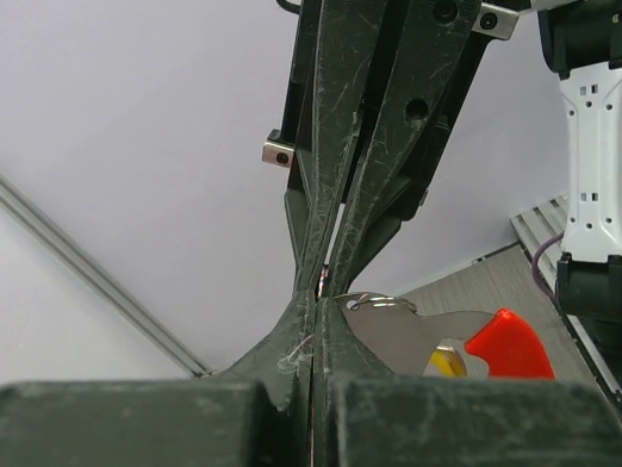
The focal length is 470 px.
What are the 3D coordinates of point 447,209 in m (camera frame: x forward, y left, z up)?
(0.798, -0.234, 0.042)

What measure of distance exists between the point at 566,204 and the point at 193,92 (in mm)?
621

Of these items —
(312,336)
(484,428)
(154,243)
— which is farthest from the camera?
(154,243)

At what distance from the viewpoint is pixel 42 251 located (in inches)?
32.56

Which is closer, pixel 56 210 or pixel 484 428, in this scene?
pixel 484 428

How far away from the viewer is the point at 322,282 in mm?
153

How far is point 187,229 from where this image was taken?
33.04 inches

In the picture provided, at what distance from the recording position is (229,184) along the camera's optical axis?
0.788 meters

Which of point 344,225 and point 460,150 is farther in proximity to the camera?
point 460,150

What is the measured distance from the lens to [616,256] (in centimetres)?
44.5

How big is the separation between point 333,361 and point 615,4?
0.473 m

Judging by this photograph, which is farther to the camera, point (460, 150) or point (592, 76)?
point (460, 150)

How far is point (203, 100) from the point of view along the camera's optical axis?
71.6 cm

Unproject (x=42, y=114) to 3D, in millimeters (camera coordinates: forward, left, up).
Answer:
(737, 419, 185)

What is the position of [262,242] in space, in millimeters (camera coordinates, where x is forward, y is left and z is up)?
(847, 87, -17)

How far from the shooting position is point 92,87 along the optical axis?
71.2cm

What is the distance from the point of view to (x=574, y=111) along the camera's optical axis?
1.495 ft

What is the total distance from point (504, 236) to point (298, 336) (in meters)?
0.797

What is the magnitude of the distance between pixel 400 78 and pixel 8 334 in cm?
77.0

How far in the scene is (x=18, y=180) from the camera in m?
0.799

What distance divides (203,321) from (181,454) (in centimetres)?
96.1

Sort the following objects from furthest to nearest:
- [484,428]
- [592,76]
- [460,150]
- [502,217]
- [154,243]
[154,243] > [502,217] > [460,150] > [592,76] > [484,428]

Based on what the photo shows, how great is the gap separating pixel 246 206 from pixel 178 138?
0.156m
